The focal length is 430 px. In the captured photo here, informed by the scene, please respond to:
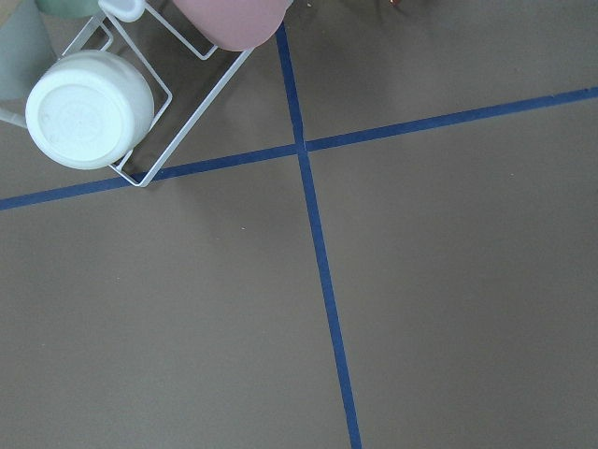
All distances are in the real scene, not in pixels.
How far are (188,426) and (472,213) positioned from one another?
33.1 cm

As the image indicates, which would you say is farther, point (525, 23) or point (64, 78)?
point (525, 23)

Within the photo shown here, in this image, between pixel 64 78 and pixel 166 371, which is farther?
pixel 166 371

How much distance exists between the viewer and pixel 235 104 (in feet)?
1.313

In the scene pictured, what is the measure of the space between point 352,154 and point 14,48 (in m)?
0.269

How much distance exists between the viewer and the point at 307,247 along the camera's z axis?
1.320 ft

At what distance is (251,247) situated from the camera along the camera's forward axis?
1.325ft

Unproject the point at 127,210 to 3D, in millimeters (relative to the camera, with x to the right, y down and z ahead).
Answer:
(-160, -15, 406)

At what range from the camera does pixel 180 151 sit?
0.403 m

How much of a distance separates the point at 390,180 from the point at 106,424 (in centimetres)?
35.2

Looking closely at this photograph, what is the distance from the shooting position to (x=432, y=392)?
0.403 m

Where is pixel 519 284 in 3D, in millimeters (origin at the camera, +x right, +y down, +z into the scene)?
(201, 53, 398)

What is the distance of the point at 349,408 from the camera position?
0.406 meters

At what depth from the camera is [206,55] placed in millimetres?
394

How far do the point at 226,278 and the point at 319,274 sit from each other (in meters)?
0.086

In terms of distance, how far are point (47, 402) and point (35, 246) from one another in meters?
0.150

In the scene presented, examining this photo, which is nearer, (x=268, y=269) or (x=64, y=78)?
(x=64, y=78)

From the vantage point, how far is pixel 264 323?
405mm

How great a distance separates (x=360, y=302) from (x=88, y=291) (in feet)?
0.837

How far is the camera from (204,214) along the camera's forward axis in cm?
40.4

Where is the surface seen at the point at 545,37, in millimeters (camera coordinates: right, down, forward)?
(222, -171, 391)
